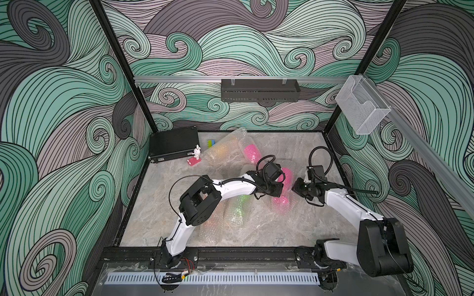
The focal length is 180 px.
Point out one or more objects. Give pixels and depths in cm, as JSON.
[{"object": "black ribbed case", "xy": [183, 141], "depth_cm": 119.6}, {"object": "green toy brick", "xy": [210, 143], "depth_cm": 116.4}, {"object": "white slotted cable duct", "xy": [309, 278], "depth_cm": 70.8}, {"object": "white bunny phone stand", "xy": [197, 151], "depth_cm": 102.9}, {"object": "black front base rail", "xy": [304, 254], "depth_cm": 74.7}]
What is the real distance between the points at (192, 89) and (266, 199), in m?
0.736
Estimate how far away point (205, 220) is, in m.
0.534
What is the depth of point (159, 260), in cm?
73.8
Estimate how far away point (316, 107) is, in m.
1.138
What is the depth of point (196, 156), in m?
1.042
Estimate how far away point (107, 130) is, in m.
0.808
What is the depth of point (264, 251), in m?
0.777
